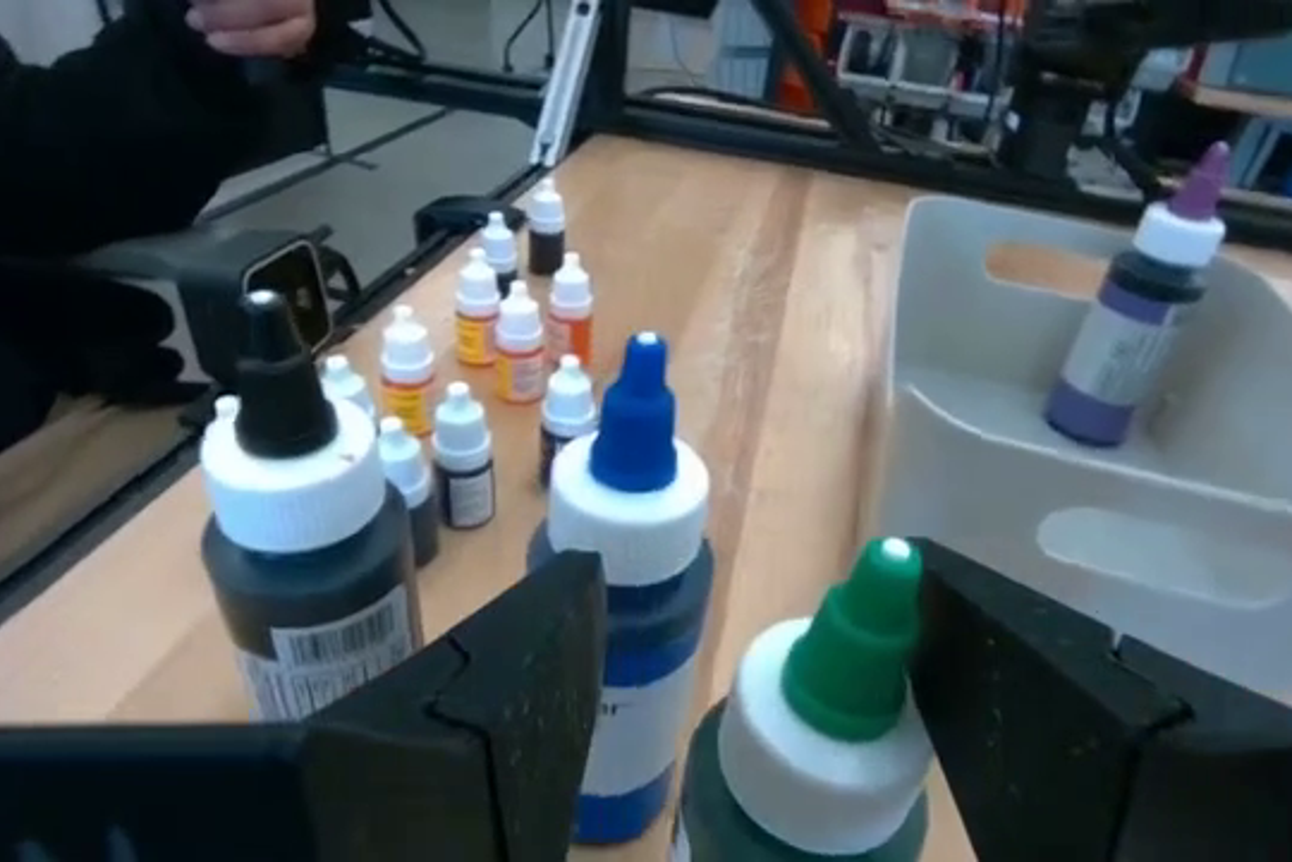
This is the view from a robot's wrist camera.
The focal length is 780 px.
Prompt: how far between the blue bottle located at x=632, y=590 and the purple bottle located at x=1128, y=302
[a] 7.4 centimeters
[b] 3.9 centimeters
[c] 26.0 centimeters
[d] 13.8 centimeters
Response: c

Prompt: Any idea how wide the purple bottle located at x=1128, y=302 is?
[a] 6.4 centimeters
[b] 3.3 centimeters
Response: b

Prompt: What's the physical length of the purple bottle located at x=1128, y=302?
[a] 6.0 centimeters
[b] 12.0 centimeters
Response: b

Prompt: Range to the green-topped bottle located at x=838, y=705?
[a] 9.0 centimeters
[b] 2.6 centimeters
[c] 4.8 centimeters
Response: a

